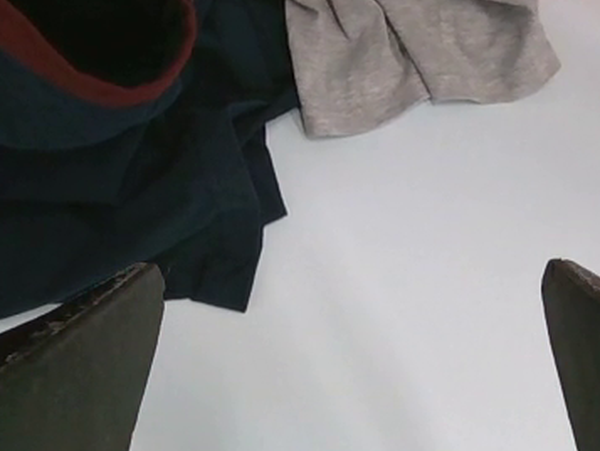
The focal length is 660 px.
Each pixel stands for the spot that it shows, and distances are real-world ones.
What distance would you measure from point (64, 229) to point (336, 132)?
0.177m

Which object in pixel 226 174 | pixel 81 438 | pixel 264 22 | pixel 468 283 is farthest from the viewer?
pixel 264 22

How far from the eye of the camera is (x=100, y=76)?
0.251 m

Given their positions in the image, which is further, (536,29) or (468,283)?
(536,29)

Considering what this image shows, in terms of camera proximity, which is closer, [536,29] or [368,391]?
[368,391]

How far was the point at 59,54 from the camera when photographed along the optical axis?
9.53 inches

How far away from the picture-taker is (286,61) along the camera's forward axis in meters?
0.439

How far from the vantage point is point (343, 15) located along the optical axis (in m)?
0.447

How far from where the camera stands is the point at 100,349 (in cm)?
11.9

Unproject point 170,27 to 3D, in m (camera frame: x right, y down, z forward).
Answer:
(-0.051, -0.079, 0.264)

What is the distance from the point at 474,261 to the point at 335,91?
0.147 meters

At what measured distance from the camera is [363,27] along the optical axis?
0.450 metres

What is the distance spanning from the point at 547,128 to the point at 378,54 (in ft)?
0.411

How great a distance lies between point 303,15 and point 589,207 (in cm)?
22.8

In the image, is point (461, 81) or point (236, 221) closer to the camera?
point (236, 221)

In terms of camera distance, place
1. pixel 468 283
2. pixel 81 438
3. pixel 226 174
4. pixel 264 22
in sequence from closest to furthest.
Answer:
pixel 81 438 < pixel 226 174 < pixel 468 283 < pixel 264 22

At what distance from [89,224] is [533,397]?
26.9cm

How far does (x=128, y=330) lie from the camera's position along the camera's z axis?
13.4cm

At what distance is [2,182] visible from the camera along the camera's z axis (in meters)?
0.357

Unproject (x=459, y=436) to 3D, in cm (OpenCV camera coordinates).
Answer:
(8.8, 11.5, 35.6)

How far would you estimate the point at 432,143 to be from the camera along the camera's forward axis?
42.6cm

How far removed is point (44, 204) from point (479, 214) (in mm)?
259

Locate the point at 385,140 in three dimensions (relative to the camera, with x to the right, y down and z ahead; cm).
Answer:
(5.7, -5.6, 43.0)
